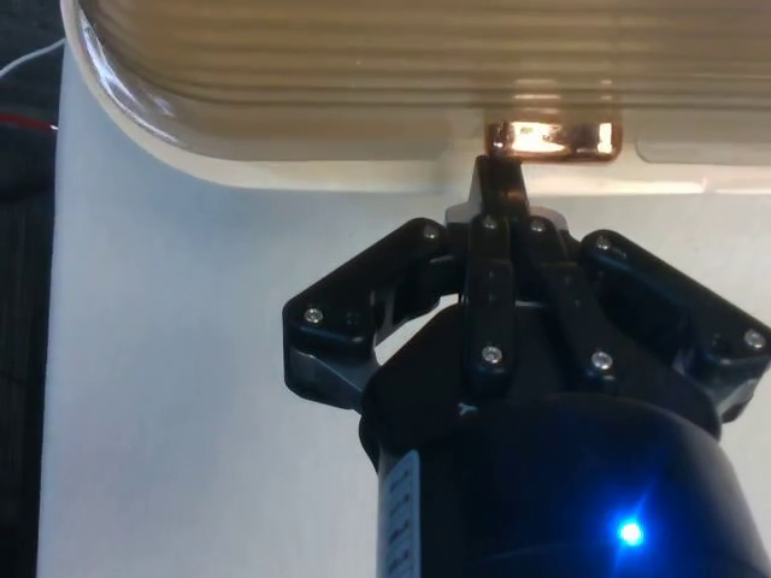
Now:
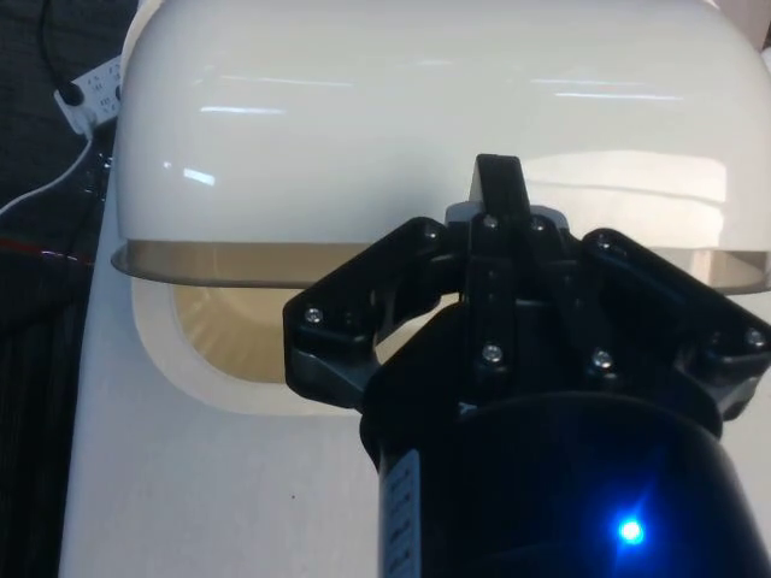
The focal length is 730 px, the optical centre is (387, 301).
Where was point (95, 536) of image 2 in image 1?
[82, 406]
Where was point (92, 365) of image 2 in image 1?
[65, 190]
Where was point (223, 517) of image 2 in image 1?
[236, 386]
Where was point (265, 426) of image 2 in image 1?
[285, 273]
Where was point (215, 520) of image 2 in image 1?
[226, 390]
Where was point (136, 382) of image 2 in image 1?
[121, 213]
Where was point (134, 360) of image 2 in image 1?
[116, 184]
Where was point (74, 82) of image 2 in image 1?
out of view
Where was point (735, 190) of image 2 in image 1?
out of view
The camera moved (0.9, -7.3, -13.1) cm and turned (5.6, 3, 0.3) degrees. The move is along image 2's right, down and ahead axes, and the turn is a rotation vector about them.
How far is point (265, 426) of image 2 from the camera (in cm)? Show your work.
In image 1: (285, 273)
Lens distortion: small
Without the rotation = (285, 273) rotated by (-5.6, -3, -0.3) degrees = (246, 345)
Shift in y = 345 - 426 = -81 px
Pixels from centre = 345 - 301 = 44 px
Depth = (focal length · move down - pixels from centre · move ahead) / shift = (730 · (-7.3) - 44 · (-13.1)) / (-81) = (-5329 - (-576.4)) / (-81) = -4752.6 / (-81) = 58.7 cm
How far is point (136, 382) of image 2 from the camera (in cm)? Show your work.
In image 1: (121, 213)
Lens distortion: small
Without the rotation = (121, 213) rotated by (-5.6, -3, -0.3) degrees = (79, 285)
Shift in y = 285 - 382 = -97 px
Pixels from centre = 285 - 301 = -16 px
Depth = (focal length · move down - pixels from centre · move ahead) / shift = (730 · (-7.3) - (-16) · (-13.1)) / (-97) = (-5329 - 209.6) / (-97) = -5538.6 / (-97) = 57.1 cm
